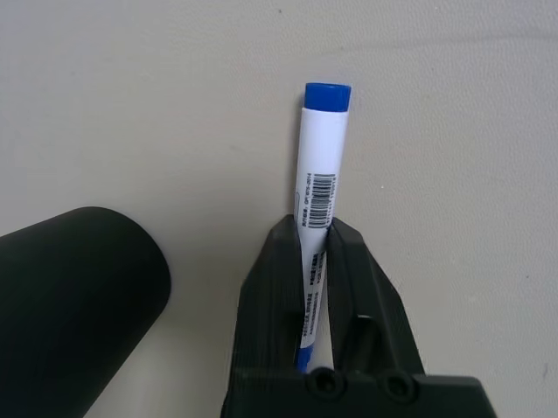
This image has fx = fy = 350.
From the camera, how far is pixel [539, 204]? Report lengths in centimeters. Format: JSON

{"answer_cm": 11.3}

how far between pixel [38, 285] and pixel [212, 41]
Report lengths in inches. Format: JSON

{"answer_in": 3.8}

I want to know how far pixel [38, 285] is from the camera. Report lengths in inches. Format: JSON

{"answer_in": 3.9}

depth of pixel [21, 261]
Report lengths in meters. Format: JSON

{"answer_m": 0.103}

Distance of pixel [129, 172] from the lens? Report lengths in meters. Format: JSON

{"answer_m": 0.145}

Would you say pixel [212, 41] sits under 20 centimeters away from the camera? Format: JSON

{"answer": true}

